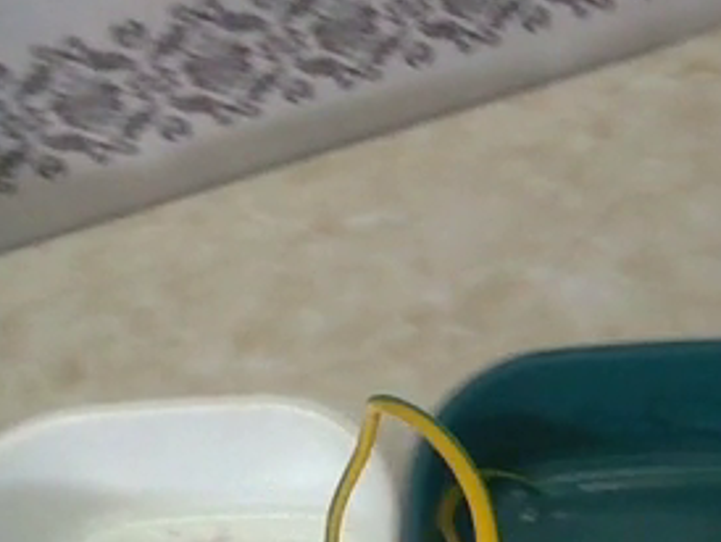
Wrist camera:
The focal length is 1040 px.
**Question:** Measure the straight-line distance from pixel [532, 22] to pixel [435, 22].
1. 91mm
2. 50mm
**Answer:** 2

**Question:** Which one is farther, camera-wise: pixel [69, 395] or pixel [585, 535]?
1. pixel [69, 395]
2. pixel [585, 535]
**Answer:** 1

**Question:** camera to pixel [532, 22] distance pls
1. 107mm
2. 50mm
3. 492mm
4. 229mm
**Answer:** 3

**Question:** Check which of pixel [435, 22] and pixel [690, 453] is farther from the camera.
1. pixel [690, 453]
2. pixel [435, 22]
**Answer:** 2

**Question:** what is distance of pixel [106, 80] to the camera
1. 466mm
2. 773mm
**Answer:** 1

